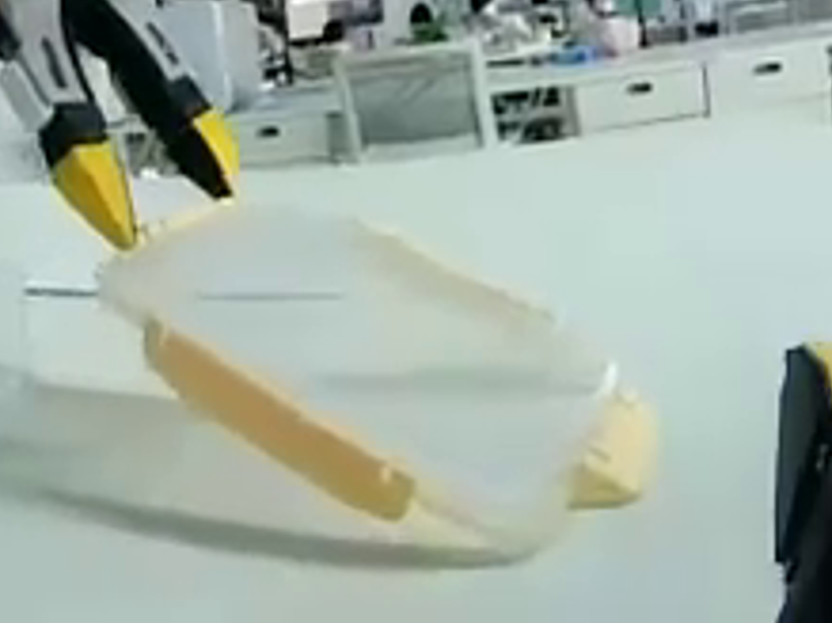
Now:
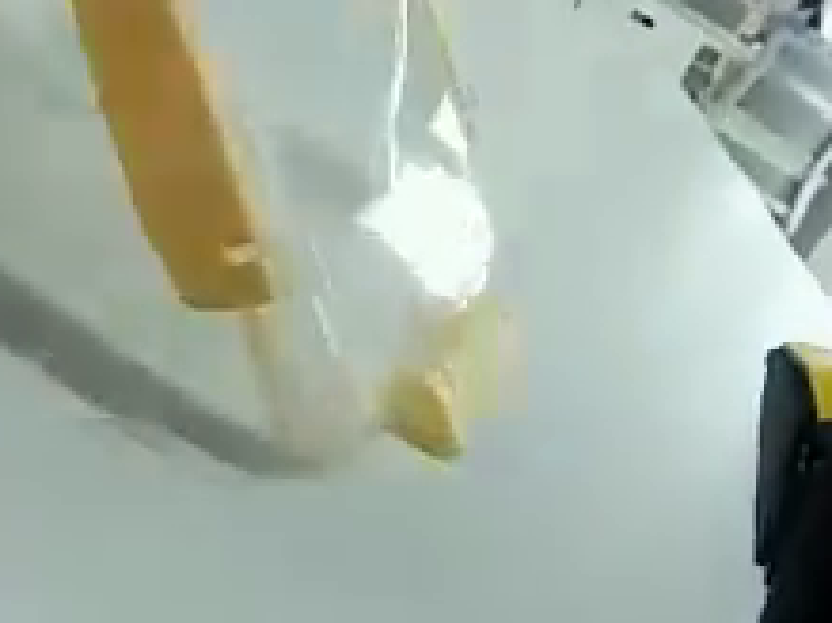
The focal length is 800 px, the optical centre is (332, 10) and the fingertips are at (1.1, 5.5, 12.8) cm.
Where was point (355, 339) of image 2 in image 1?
[512, 475]
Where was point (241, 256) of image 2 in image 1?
[388, 475]
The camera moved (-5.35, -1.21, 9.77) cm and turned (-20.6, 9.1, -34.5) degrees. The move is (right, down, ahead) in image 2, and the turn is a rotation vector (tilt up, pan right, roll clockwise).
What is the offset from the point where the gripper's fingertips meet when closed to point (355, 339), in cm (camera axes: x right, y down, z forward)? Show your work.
Match in image 1: (512, 475)
Lens distortion: too large to triangulate
Depth ≈ 16.4 cm
Right of the camera ≈ 0.5 cm
Down from the camera ≈ 7.2 cm
Offset = (right, down, depth) - fingertips = (0.5, 7.2, 16.4) - (1.1, 5.5, 12.8) = (-0.6, 1.7, 3.6) cm
Between the fingers? no
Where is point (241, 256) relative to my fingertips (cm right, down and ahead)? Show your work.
Match in image 1: (388, 475)
Lens distortion: too large to triangulate
Depth ≈ 14.5 cm
Right of the camera ≈ -1.7 cm
Down from the camera ≈ 4.6 cm
Offset = (right, down, depth) - fingertips = (-1.7, 4.6, 14.5) - (1.1, 5.5, 12.8) = (-2.8, -0.9, 1.7) cm
Between the fingers? no
